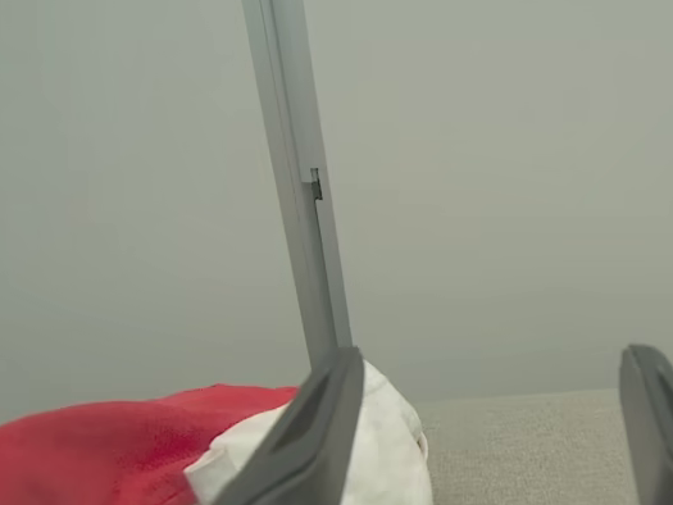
Question: Which one's further back, the surface at <448, 396> or the surface at <644, 206>? Return JSON.
Answer: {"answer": "surface at <448, 396>"}

Question: Guess how far the surface at <92, 249> is from the lens. (in cm) Return JSON.
Answer: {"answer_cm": 79.5}

Question: distance camera the surface at <655, 98>
(in cm) Return JSON.
Answer: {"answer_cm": 60.8}

Question: how far away is the surface at <340, 151> from the camera in this shot
(in cm) Return JSON.
Answer: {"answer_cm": 70.2}

Question: Report the point-to-point distance between the surface at <448, 396> and the surface at <644, 206>. (in cm) Return JSON.
Answer: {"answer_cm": 31.6}

Question: Quick one: depth of the surface at <448, 208> in cm? Return JSON.
Answer: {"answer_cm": 68.8}

Question: Is the surface at <494, 53> less than 100 centimetres out from the lens? Return JSON.
Answer: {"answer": true}

